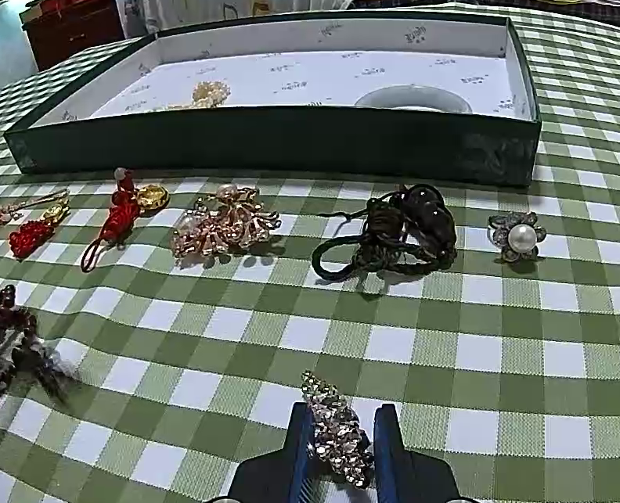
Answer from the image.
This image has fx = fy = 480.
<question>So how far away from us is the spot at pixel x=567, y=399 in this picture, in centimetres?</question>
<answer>12.7 cm</answer>
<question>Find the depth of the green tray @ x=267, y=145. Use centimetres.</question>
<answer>23.6 cm</answer>
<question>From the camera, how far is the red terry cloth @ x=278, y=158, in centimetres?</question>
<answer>I'd need a view that shows the red terry cloth, and this one doesn't.</answer>
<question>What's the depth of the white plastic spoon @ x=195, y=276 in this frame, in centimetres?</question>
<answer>I'd need a view that shows the white plastic spoon, and this one doesn't.</answer>
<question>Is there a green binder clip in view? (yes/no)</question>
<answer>no</answer>
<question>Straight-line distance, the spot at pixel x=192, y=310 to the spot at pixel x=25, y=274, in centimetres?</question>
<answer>10.6 cm</answer>
